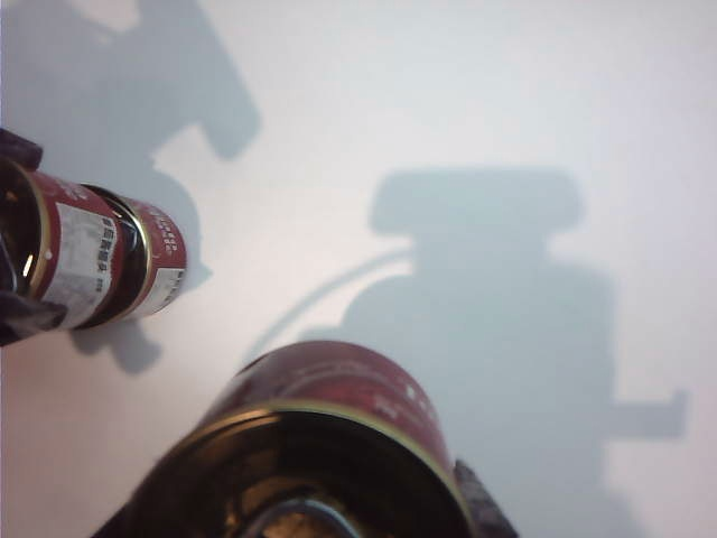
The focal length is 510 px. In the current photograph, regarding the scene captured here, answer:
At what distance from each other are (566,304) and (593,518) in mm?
93

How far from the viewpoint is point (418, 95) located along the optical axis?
22.2 centimetres

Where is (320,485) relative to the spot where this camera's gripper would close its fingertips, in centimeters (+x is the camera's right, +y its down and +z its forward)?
(0.3, -0.7, -2.6)

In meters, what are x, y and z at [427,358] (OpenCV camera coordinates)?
(0.027, 0.040, 0.223)

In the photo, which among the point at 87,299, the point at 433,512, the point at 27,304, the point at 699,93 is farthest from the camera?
the point at 699,93

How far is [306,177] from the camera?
224 mm

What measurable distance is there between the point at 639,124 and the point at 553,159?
38 mm

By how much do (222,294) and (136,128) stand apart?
3.27 inches

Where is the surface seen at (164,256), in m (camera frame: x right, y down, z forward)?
(-0.079, -0.004, 0.200)

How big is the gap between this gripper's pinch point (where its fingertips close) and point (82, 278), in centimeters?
10.4

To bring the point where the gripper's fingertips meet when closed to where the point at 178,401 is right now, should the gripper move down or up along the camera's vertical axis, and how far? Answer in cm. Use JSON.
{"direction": "down", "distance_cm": 2.3}

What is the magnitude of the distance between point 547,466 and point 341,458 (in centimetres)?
18.4

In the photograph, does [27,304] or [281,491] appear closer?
[281,491]

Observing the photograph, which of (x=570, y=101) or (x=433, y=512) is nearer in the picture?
(x=433, y=512)

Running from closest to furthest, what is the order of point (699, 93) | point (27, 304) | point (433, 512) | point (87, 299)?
1. point (433, 512)
2. point (27, 304)
3. point (87, 299)
4. point (699, 93)

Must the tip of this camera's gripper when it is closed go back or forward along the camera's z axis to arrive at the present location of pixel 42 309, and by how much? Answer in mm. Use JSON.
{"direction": "forward", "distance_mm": 46}

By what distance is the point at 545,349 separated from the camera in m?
0.221

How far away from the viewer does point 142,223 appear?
0.628 feet

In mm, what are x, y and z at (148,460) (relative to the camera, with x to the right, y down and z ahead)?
(-97, 86, 229)

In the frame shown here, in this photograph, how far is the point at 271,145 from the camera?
225 millimetres

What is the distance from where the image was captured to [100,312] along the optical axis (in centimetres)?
17.7

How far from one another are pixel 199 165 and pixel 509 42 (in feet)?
0.475

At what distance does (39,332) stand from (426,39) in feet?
0.602

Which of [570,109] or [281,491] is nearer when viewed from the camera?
[281,491]

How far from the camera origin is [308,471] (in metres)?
0.069

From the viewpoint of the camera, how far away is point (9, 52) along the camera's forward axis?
0.230 m

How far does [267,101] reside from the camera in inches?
8.85
